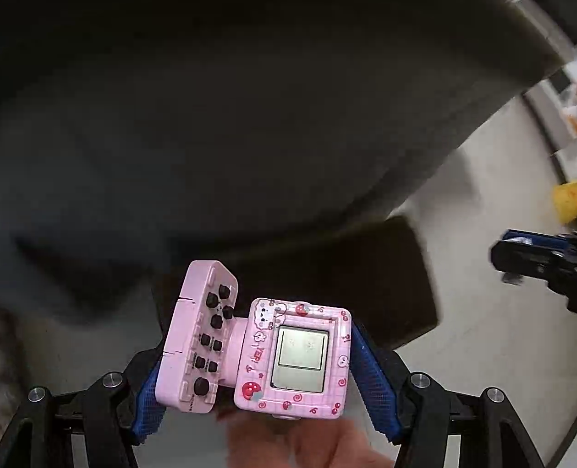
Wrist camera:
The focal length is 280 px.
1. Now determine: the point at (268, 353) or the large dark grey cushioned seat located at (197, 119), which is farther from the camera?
large dark grey cushioned seat located at (197, 119)
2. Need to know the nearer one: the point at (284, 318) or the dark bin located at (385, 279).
point at (284, 318)
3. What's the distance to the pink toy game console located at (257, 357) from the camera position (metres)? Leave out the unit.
0.100
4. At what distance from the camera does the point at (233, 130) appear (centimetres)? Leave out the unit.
16.3
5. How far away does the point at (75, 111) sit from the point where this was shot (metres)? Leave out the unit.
0.091
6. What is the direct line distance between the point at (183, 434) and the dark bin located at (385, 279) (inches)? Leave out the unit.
25.0
